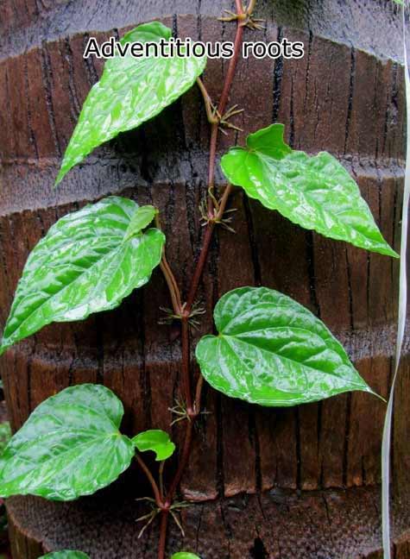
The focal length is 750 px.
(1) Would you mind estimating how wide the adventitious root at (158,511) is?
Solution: 0.031 meters
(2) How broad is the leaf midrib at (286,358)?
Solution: 0.001 meters
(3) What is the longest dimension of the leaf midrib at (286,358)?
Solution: 0.083 meters
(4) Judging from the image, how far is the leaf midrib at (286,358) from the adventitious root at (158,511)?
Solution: 0.116 meters
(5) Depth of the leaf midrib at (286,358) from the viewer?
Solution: 0.392 meters
